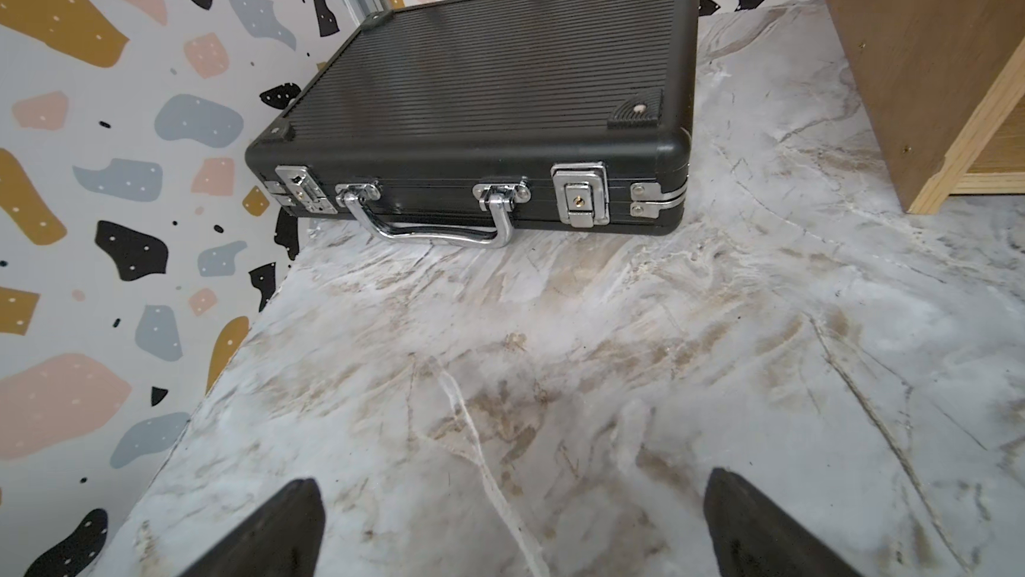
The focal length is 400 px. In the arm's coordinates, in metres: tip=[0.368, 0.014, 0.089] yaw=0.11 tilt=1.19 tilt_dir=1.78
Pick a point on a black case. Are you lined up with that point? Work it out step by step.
Black case: at (483, 88)
Going straight down, the gripper lands at: (562, 549)
Offset right in the image ~ -0.023 m
Offset up in the image ~ 0.219 m
Image right, in the arm's axes = (cos(yaw), sin(yaw)) = (cos(0.11), sin(0.11)) = (0.994, 0.110)
Image up, in the arm's axes = (-sin(yaw), cos(yaw)) = (-0.110, 0.994)
Move = offset right * image right + offset up * image up = -0.023 * (0.994, 0.110) + 0.219 * (-0.110, 0.994) = (-0.047, 0.215) m
Goal = tip + move = (0.368, 0.014) + (-0.047, 0.215) = (0.321, 0.229) m
Length of the move = sqrt((-0.047)**2 + 0.215**2) = 0.220 m
Lined up (within 0.02 m)? 0.220 >= 0.02, so no
